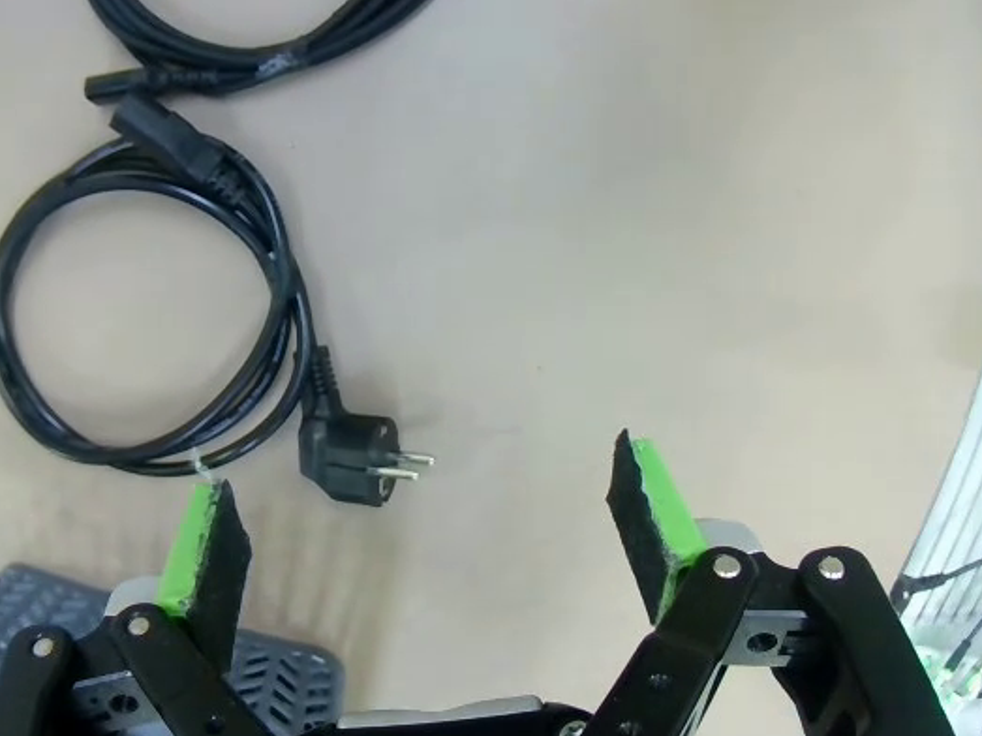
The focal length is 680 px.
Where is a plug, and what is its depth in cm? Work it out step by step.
Pixel: (350, 453)
Endpoints: (302, 397), (391, 491)
Size in the image = √((391 − 302)² + (491 − 397)²) = 129 px
True size ≈ 5.3 cm
Distance from the camera = focal length × true size ÷ size in the image = 680 × 5.3 ÷ 129 = 27.9 cm
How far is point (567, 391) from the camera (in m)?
0.287
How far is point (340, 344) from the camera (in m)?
0.282
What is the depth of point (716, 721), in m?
0.333
